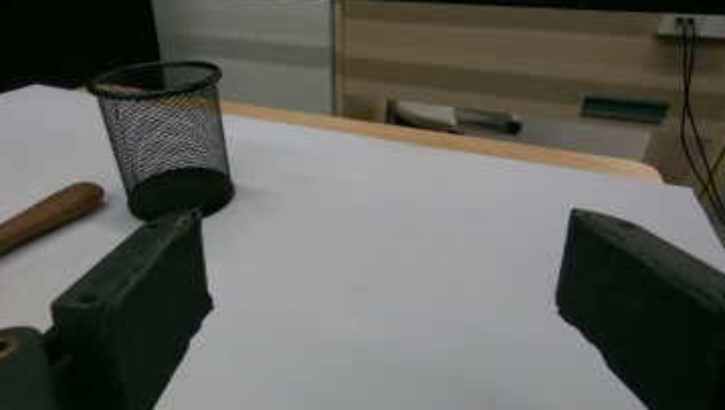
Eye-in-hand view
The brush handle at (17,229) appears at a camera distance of 280 millimetres.
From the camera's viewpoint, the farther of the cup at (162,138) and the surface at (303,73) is the surface at (303,73).
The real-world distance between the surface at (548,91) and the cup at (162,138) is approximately 1325 millimetres.
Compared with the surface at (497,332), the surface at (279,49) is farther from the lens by 1299 millimetres.
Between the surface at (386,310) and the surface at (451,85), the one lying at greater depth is the surface at (451,85).
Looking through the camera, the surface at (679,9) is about 909 millimetres away.
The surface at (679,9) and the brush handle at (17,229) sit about 1149 millimetres from each other.
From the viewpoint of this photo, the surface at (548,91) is 1368 millimetres away.
